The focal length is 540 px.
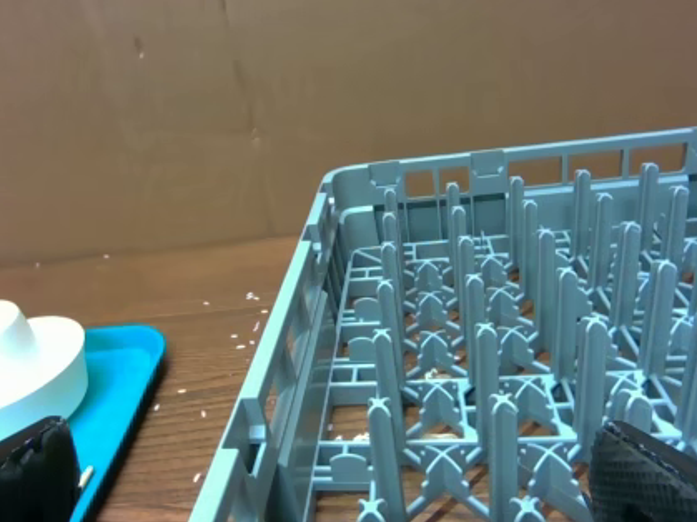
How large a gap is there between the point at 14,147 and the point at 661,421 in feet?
2.238

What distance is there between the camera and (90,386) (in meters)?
0.424

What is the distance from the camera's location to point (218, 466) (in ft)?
0.671

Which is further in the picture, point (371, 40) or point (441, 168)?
point (371, 40)

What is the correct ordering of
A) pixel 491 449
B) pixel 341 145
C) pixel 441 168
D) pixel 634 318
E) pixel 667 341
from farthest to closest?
1. pixel 341 145
2. pixel 441 168
3. pixel 634 318
4. pixel 667 341
5. pixel 491 449

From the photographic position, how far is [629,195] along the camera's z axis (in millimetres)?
472

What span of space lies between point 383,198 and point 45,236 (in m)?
0.445

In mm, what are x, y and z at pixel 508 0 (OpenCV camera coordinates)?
(154, -253, 521)

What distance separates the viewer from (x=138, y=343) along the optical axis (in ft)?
1.518

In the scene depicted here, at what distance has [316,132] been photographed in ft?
1.931

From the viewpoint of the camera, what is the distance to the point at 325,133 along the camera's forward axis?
589 millimetres

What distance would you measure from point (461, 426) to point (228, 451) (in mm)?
161

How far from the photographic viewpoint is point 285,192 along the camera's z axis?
623 mm

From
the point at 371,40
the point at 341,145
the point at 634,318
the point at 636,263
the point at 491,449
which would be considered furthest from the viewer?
the point at 341,145

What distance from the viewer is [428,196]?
0.513 m

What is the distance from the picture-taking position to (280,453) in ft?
0.866

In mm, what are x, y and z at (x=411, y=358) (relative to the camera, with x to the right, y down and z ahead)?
(46, 72, 403)

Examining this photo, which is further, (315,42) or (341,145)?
(341,145)

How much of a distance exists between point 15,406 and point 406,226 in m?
0.350

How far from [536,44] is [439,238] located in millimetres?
220

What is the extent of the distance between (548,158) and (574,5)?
0.149 meters

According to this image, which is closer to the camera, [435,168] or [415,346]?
[415,346]

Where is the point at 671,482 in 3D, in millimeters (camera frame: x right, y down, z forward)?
(44, 30, 75)
